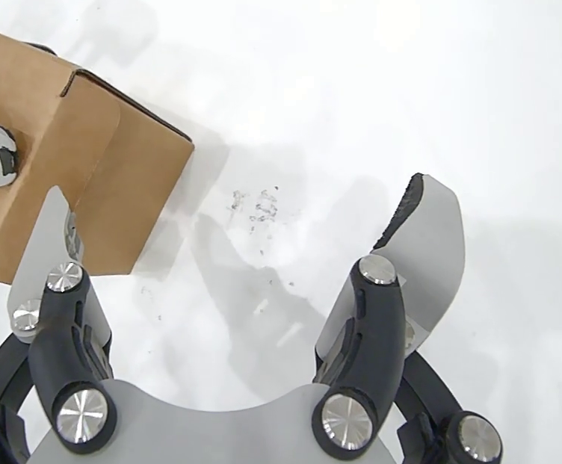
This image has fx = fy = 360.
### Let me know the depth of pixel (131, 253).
17.8 centimeters

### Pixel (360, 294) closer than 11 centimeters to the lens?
yes

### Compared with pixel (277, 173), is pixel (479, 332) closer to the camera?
yes

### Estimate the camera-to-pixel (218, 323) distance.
17.0 centimeters

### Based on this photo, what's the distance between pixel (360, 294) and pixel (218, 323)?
10.2 centimeters

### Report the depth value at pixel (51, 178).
11.8 centimeters

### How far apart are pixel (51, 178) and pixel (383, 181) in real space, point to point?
12.9 centimeters

